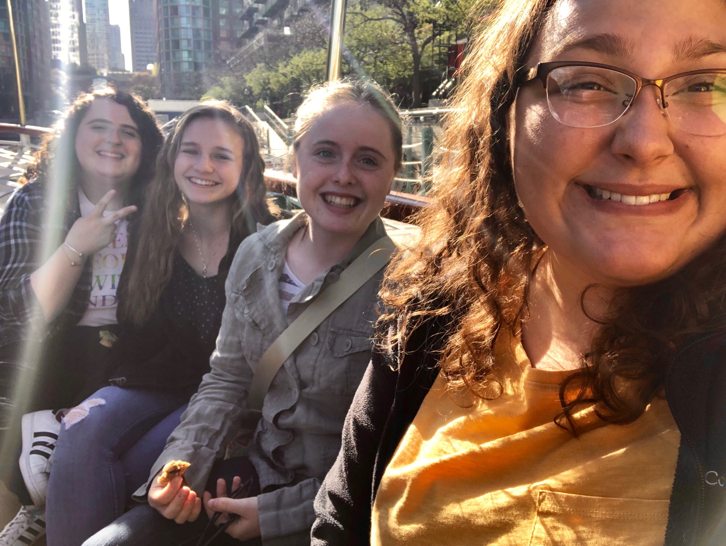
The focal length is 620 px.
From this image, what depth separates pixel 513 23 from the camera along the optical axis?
3.51 ft

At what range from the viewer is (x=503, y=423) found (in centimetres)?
100

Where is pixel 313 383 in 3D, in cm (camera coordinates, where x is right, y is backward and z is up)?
(-13, -167, -30)

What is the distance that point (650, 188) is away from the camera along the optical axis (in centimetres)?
87

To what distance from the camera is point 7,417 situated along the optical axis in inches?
87.4

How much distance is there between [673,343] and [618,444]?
0.55 ft

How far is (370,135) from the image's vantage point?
1767mm

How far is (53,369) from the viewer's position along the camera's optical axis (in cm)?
232

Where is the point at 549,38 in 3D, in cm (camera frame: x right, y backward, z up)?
(30, -98, 37)

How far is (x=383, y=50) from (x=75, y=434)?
25.9 m

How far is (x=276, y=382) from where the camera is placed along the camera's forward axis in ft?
5.79

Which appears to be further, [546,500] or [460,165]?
[460,165]

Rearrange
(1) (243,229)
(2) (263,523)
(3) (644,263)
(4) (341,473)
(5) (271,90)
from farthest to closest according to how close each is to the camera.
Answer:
(5) (271,90) → (1) (243,229) → (2) (263,523) → (4) (341,473) → (3) (644,263)

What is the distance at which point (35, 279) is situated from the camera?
7.57ft

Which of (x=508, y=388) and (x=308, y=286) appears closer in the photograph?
(x=508, y=388)

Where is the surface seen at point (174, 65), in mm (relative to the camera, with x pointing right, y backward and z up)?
(-1343, -4398, 1482)

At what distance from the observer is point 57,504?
182 cm

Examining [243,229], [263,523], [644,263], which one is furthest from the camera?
[243,229]

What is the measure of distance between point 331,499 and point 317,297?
60 centimetres

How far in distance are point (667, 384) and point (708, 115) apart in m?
0.37

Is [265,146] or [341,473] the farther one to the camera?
[265,146]

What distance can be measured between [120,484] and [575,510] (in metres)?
1.49

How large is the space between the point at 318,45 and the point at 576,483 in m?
29.4
